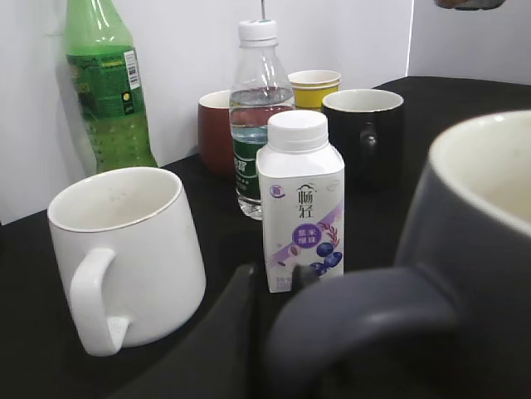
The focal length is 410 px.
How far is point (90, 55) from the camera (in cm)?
35.1
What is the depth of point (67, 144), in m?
0.42
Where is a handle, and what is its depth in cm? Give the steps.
Position in the image: (102, 332)
Opposite edges: (87, 254), (109, 355)
Size in pixels = sqrt((109 - 87)^2 + (355 - 254)^2) = 103 px
Actual size: about 5.4 cm
Depth = focal length * actual size / size in pixels = 410 * 5.4 / 103 = 21.5 cm
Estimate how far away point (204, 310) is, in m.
0.27
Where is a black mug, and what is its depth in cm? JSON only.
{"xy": [366, 116], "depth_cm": 37.8}
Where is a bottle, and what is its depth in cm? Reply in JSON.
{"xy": [98, 41], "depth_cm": 35.6}
